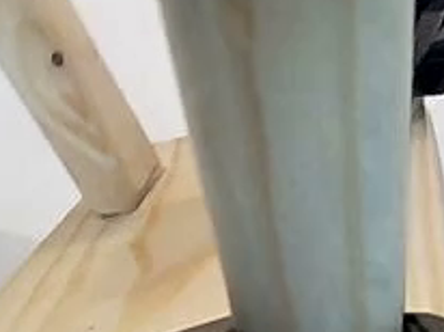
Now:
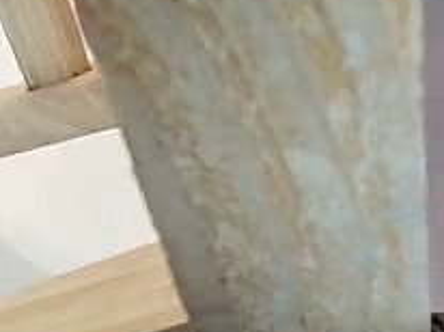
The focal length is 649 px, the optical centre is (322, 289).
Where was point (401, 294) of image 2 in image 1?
moved
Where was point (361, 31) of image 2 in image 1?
moved
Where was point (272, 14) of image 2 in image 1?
moved
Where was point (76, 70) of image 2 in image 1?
hidden
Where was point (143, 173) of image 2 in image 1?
moved
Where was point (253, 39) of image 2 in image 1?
moved
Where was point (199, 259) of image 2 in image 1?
moved
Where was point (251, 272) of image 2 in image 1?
moved
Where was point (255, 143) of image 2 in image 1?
moved
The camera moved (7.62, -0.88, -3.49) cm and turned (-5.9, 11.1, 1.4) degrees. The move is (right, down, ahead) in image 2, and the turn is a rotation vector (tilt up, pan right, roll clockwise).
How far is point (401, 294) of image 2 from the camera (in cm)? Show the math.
In image 1: it moved, so can't triangulate
Estimated depth ~ 7.6 cm
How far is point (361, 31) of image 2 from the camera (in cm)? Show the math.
In image 1: it moved, so can't triangulate
Estimated depth ~ 6.2 cm
